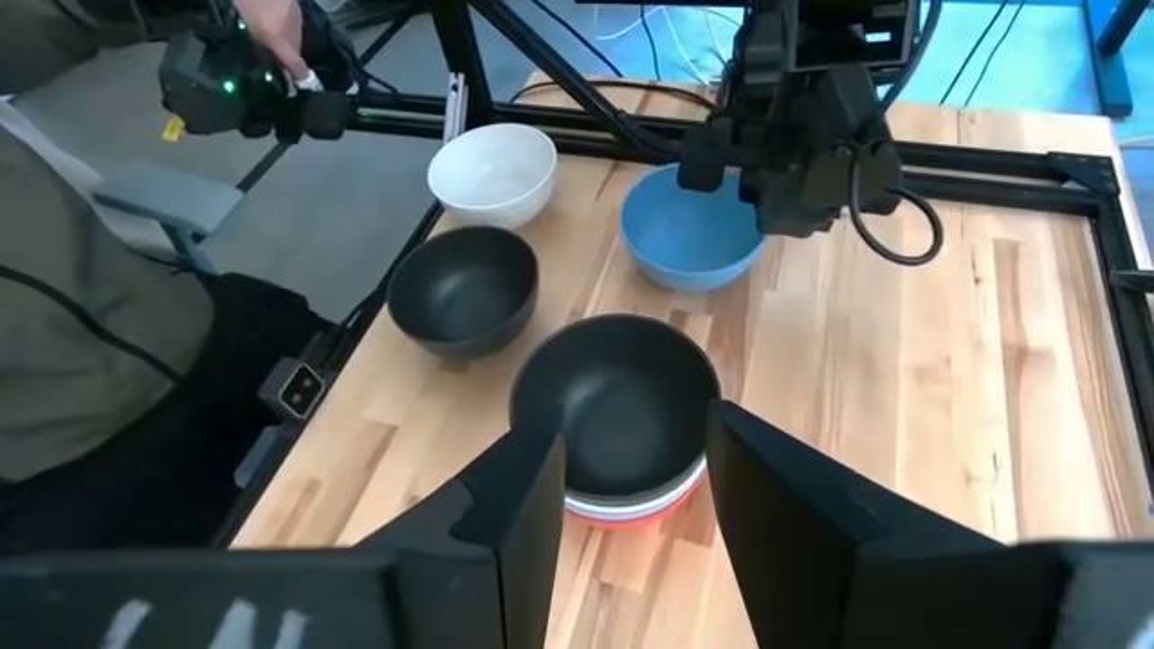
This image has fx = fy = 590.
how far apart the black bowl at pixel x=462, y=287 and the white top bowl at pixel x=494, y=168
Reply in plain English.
The real-world distance between the black bowl at pixel x=462, y=287 and the white top bowl at pixel x=494, y=168 is approximately 18.8 centimeters.
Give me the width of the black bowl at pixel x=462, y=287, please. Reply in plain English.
Side to side, the width of the black bowl at pixel x=462, y=287 is about 14.7 centimeters.
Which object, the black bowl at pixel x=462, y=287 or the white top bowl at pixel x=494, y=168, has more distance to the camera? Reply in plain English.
Comparing the white top bowl at pixel x=494, y=168 and the black bowl at pixel x=462, y=287, the more distant object is the white top bowl.
